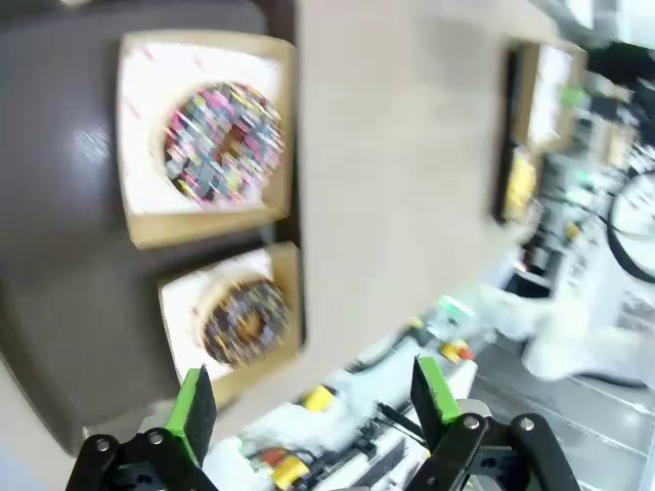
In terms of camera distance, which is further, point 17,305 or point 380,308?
point 380,308

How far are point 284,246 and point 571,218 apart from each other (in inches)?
99.99

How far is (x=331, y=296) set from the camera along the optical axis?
0.457 meters

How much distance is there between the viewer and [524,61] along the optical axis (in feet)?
1.816

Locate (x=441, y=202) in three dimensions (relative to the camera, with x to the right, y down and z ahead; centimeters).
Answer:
(19.2, -8.1, 56.5)

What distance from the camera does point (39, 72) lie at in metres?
0.175

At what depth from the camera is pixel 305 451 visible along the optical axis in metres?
0.801

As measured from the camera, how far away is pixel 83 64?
19.5 cm

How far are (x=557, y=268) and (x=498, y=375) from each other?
2.191 metres

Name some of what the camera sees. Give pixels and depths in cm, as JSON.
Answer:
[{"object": "multicoloured-sprinkle donut", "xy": [223, 142], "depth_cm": 24.7}, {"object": "chocolate donut", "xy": [245, 322], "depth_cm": 32.9}]

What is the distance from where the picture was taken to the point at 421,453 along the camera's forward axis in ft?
3.987

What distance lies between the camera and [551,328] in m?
0.819

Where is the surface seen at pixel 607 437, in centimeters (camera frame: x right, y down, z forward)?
(325.8, 209.7, 292.0)

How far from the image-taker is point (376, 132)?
1.356 feet

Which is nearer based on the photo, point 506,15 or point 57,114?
point 57,114

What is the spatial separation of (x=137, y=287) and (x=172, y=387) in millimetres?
118

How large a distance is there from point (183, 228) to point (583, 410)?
4884 millimetres

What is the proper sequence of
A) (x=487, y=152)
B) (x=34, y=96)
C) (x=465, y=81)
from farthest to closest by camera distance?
(x=487, y=152) → (x=465, y=81) → (x=34, y=96)
